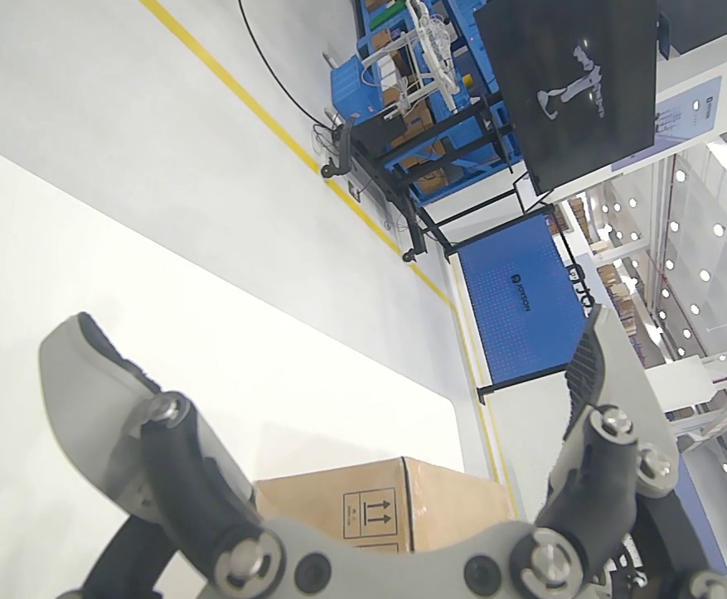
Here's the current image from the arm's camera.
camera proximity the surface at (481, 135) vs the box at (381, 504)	The box at (381, 504).
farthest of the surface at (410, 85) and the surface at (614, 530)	The surface at (410, 85).
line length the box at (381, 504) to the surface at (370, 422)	0.3 m.
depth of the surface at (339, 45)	3.4 m.
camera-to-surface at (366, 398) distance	0.6 m.
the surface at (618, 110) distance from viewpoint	2.1 m.
